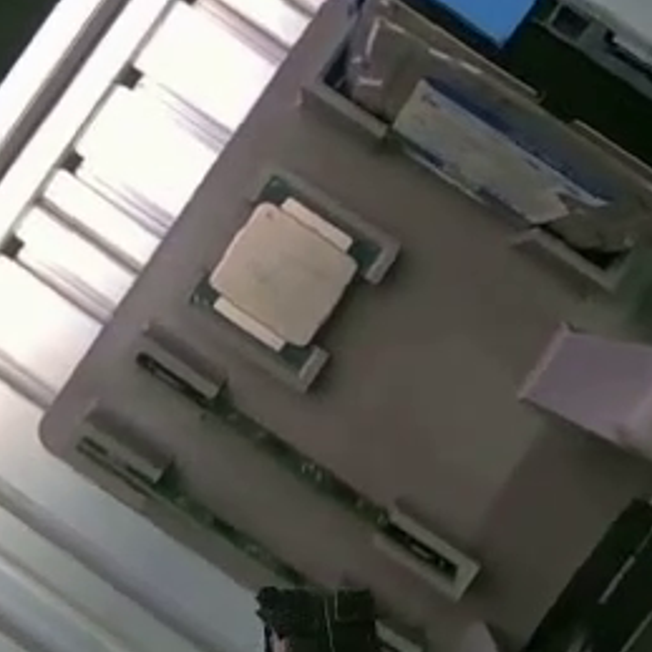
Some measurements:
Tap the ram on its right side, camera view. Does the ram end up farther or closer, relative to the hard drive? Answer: farther
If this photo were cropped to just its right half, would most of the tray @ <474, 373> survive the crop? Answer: yes
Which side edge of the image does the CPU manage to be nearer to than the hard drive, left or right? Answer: left
